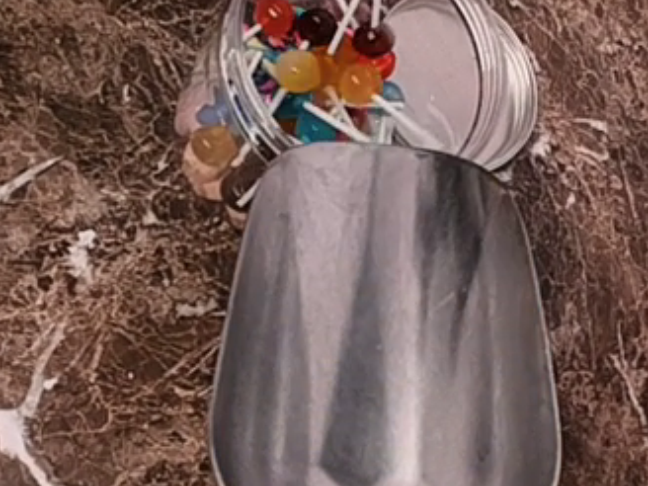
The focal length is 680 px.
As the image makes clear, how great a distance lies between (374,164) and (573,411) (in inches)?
8.62

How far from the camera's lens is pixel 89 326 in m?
0.24

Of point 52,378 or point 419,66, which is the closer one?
point 52,378

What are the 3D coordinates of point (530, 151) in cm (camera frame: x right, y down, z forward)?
(9.9, -4.5, 31.5)

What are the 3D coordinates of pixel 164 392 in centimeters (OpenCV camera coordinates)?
(-6.0, 5.5, 24.3)

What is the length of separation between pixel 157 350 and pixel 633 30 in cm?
31.3

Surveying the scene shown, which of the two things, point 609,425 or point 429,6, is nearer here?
point 429,6

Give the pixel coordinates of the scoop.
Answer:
(384, 370)

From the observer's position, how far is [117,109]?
24.8 cm

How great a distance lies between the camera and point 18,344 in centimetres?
22.6

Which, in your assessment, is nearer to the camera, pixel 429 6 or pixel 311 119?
pixel 311 119

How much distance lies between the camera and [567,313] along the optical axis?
31.4 cm

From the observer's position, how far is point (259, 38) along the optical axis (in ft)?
0.71

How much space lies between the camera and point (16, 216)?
0.756 feet

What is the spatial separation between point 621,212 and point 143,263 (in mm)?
242

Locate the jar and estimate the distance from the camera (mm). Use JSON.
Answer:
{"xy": [459, 74], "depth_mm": 294}

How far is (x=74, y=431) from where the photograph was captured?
0.751 ft

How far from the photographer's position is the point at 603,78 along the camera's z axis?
34.1 centimetres

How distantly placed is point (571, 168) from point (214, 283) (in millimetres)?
188
